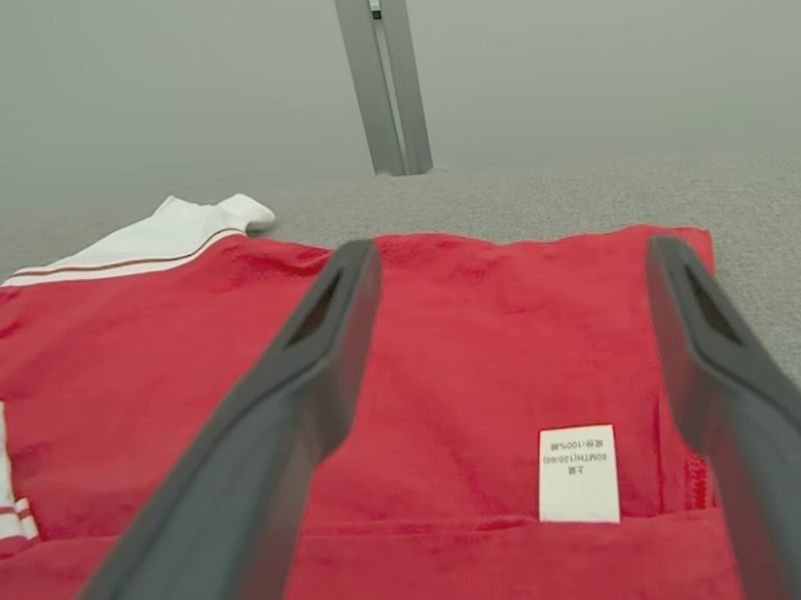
Question: Would a finger opening of 1 centimetre be too small for the white care label?
Answer: yes

Question: In this wrist photo, which way must the white care label be shifted sideways to sit at the horizontal centre?
Answer: left

